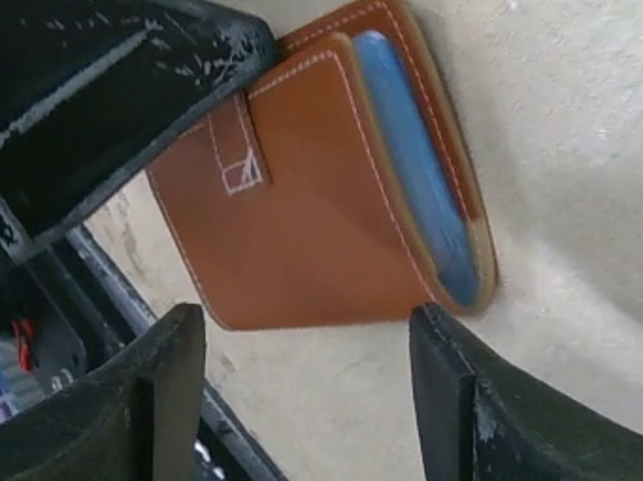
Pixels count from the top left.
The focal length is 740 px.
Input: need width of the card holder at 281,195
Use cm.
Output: 6.7
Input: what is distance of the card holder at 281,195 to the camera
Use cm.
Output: 19.1
